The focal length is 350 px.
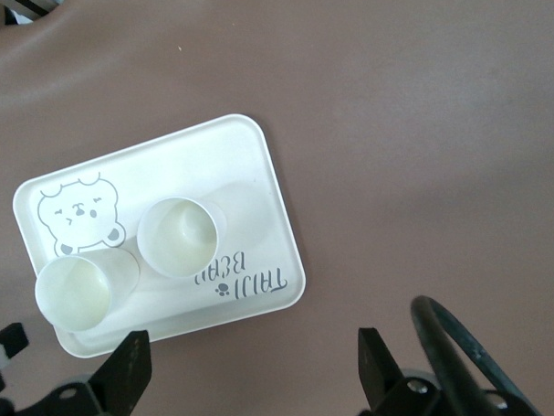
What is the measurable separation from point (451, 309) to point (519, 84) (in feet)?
0.818

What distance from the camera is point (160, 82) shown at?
39.2cm

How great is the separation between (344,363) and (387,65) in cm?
33.5

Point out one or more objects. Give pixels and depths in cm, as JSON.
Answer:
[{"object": "tray", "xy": [256, 167], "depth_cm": 39.1}]

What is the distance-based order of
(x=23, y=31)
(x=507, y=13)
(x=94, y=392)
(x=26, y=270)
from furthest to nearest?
(x=26, y=270), (x=23, y=31), (x=507, y=13), (x=94, y=392)

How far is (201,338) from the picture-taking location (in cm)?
41.9

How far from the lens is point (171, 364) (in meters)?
0.426

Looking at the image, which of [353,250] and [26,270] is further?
[26,270]

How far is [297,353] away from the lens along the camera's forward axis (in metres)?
0.411

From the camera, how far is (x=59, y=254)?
0.422 m

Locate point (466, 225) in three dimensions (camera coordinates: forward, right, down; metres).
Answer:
(0.381, 0.206, 0.019)

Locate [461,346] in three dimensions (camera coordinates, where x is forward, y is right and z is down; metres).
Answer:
(0.142, 0.074, 0.056)

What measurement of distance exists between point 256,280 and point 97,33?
1.083 ft

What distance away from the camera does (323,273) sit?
399 mm

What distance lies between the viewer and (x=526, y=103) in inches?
14.32

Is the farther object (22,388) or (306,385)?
(22,388)

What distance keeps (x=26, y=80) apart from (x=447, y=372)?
0.492 metres

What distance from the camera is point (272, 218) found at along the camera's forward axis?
0.396 m
